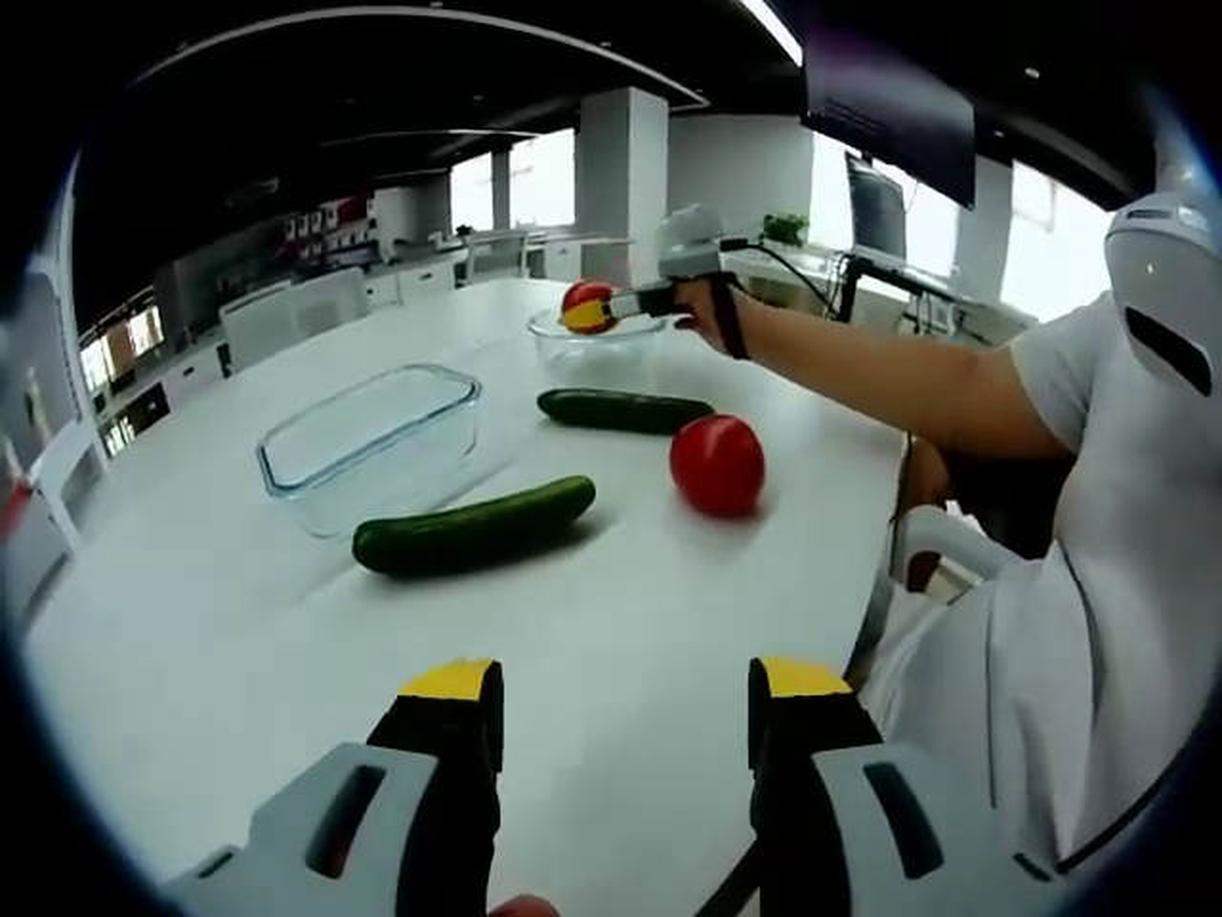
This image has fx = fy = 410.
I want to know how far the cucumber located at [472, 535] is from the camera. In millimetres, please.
approx. 221 millimetres

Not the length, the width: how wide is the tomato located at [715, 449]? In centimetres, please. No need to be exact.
approx. 6 centimetres

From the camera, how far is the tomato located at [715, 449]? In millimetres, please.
approx. 251 millimetres

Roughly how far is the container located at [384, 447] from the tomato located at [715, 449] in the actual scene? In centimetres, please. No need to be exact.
approx. 22 centimetres

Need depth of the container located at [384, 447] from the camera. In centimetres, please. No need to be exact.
approx. 24 centimetres

